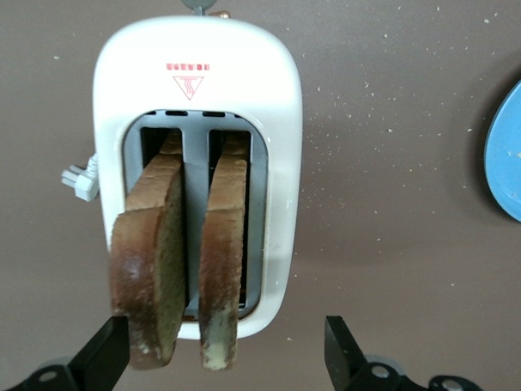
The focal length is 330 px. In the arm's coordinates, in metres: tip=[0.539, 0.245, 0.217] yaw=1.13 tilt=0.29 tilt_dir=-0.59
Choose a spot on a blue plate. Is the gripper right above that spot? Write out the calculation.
Blue plate: pixel (502, 149)
Going straight down, the gripper lands at: (228, 322)
Error right in the picture ≈ 0.266 m
Error up in the picture ≈ 0.032 m
Picture right, in the arm's axes = (cos(yaw), sin(yaw)) = (cos(1.13), sin(1.13)) = (0.427, 0.904)
Picture up, in the arm's axes = (-sin(yaw), cos(yaw)) = (-0.904, 0.427)
Move = error right × picture right + error up × picture up = 0.266 × (0.427, 0.904) + 0.032 × (-0.904, 0.427) = (0.085, 0.254) m
Goal = tip + move = (0.539, 0.245) + (0.085, 0.254) = (0.624, 0.499) m
Length of the move = √(0.085² + 0.254²) = 0.268 m
Lined up (within 0.02 m)? 0.268 ≥ 0.02, so no
